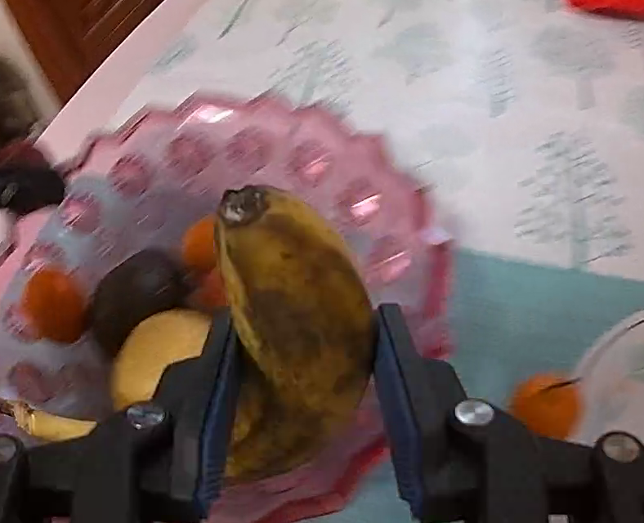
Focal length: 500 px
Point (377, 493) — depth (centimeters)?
24.7 cm
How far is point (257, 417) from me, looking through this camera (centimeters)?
11.8 cm
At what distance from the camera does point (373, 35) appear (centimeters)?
44.3 cm
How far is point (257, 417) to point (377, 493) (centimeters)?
16.3 cm
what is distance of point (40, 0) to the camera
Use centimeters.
95.8 cm
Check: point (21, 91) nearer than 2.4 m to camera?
yes
